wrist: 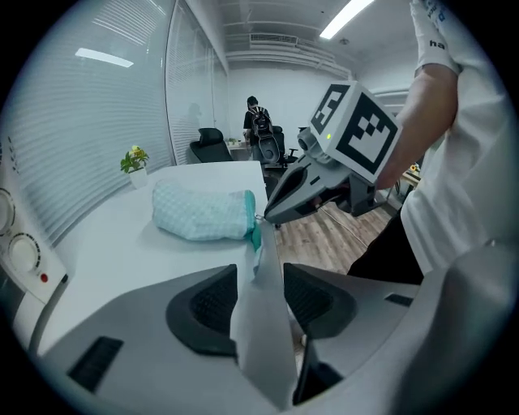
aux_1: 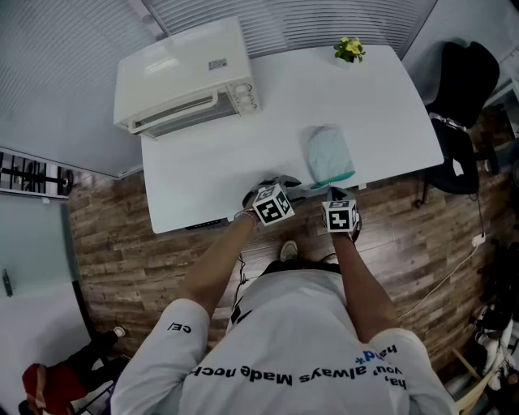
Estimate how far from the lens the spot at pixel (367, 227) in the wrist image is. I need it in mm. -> Around 1294 mm
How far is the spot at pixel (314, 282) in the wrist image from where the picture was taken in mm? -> Around 62 mm
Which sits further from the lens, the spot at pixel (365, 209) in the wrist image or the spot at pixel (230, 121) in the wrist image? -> The spot at pixel (230, 121) in the wrist image
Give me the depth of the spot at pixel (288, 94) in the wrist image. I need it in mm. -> Around 2185 mm
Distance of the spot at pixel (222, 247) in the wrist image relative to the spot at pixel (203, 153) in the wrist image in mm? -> Around 1093 mm
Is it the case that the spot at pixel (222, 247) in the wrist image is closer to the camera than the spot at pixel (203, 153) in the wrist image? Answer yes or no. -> Yes
